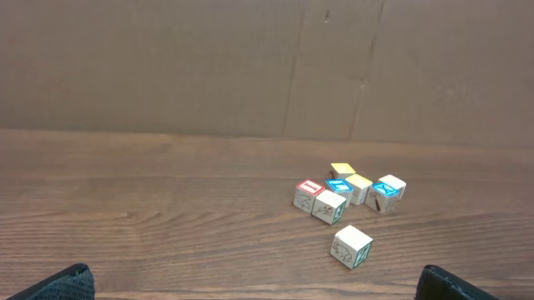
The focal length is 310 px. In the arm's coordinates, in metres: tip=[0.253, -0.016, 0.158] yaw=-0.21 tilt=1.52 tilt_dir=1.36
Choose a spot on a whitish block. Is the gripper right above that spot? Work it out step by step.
Whitish block: at (351, 246)
Where the gripper would land: below the image
Error right in the image ≈ 0.122 m
Error up in the image ≈ 0.181 m
Image right, in the arm's axes = (cos(yaw), sin(yaw)) = (cos(-0.21), sin(-0.21)) = (0.978, -0.208)
Image up, in the arm's axes = (-sin(yaw), cos(yaw)) = (0.208, 0.978)
Move = error right × image right + error up × image up = 0.122 × (0.978, -0.208) + 0.181 × (0.208, 0.978) = (0.157, 0.152) m
Goal = tip + move = (0.253, -0.016) + (0.157, 0.152) = (0.410, 0.136) m
Length of the move = √(0.157² + 0.152²) = 0.219 m
Lined up (within 0.02 m)? 0.219 ≥ 0.02, so no
